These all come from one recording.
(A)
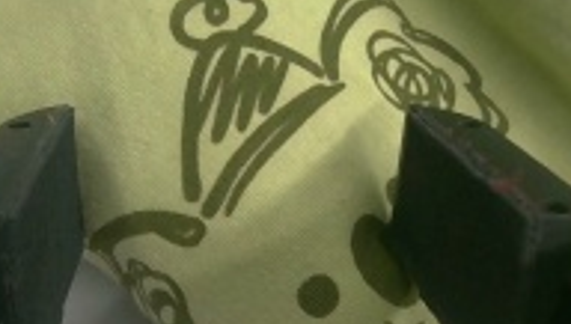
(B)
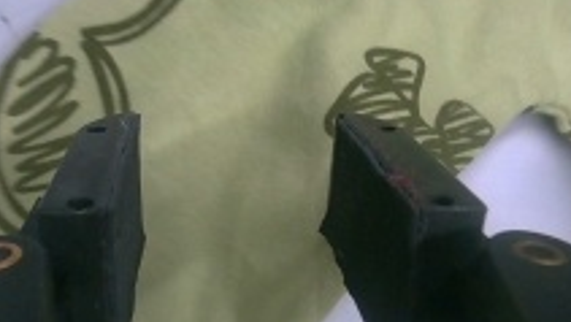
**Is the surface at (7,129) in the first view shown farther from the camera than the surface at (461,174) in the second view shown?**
No.

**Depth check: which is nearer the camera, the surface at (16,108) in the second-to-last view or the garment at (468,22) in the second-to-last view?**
The surface at (16,108) in the second-to-last view.

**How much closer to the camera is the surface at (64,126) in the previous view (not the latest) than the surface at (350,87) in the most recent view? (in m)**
0.057 meters.

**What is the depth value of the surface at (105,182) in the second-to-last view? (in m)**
0.099 meters.

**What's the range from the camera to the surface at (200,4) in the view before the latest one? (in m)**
0.105 meters.

